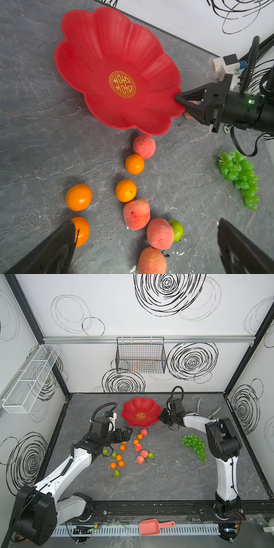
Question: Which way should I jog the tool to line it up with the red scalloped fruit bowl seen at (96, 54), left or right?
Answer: Left.

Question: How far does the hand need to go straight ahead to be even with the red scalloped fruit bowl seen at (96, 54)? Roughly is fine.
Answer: 276 millimeters.

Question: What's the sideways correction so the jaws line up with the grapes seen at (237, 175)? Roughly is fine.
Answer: Right: 239 millimeters.

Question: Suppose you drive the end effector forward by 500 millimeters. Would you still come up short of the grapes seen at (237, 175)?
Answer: No.

